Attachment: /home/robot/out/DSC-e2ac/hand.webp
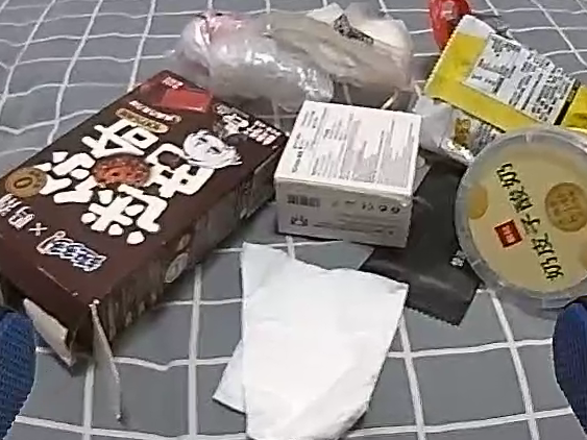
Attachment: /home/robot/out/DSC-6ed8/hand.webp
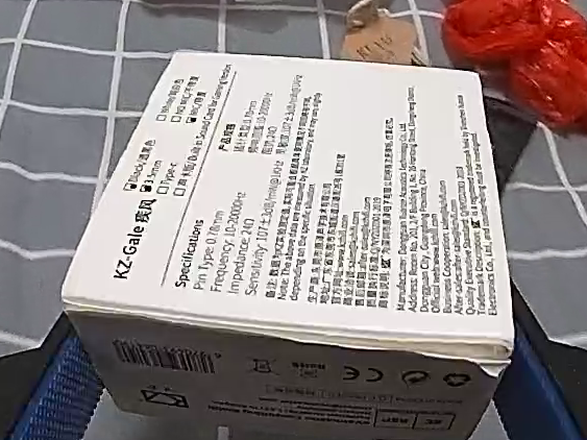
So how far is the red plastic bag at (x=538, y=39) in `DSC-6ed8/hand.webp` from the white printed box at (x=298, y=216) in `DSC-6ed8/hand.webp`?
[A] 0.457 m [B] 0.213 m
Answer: [B] 0.213 m
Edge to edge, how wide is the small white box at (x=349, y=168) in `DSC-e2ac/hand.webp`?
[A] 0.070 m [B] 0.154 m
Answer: [A] 0.070 m
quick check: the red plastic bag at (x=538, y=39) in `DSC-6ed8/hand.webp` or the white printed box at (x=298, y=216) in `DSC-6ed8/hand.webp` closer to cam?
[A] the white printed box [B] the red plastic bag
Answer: [A] the white printed box
